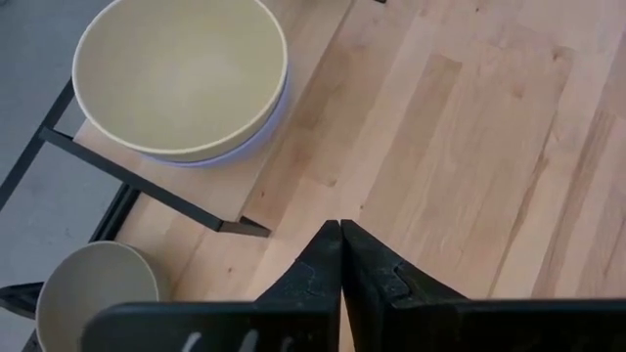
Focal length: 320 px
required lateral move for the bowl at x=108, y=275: left
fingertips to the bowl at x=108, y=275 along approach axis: 245 millimeters
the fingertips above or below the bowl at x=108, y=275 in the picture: above
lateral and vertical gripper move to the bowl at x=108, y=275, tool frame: left: 282 millimeters, then down: 203 millimeters
